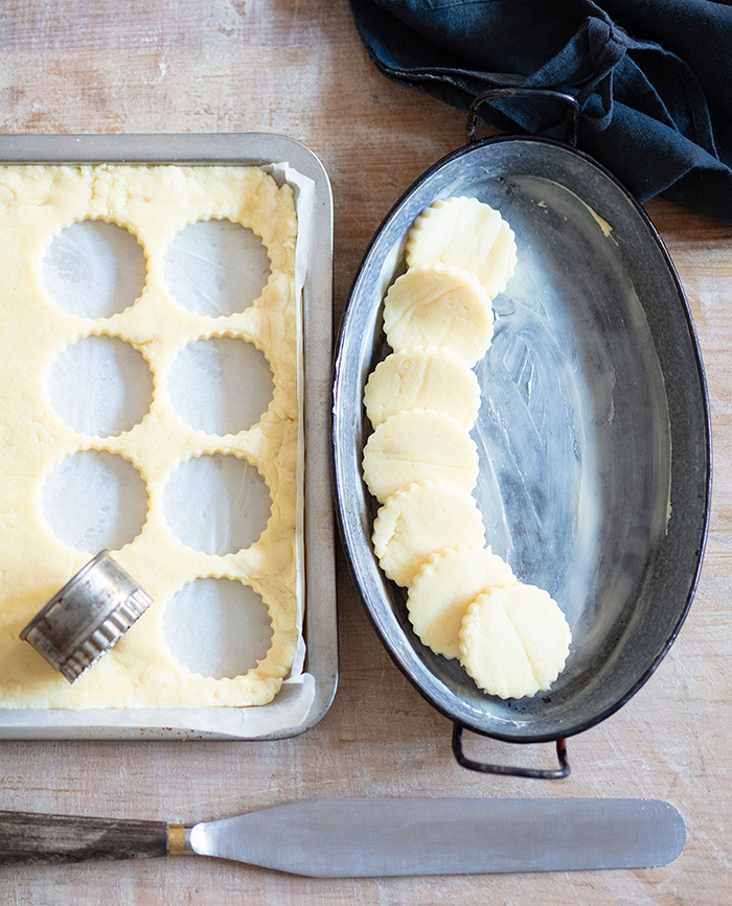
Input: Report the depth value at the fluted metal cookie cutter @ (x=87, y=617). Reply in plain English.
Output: Relative to the camera, the fluted metal cookie cutter @ (x=87, y=617) sits at a depth of 22.6 inches.
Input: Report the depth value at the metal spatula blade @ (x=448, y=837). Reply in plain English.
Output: Relative to the camera, the metal spatula blade @ (x=448, y=837) sits at a depth of 24.2 inches.
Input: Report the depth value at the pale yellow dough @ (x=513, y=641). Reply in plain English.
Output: Relative to the camera, the pale yellow dough @ (x=513, y=641) sits at a depth of 23.8 inches.
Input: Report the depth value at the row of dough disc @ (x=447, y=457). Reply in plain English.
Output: Relative to the camera, the row of dough disc @ (x=447, y=457) sits at a depth of 24.4 inches.
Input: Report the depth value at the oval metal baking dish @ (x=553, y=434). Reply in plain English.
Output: Relative to the camera, the oval metal baking dish @ (x=553, y=434) sits at a depth of 25.9 inches.
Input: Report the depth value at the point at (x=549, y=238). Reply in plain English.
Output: Relative to the camera, the point at (x=549, y=238) sits at a depth of 26.7 inches.
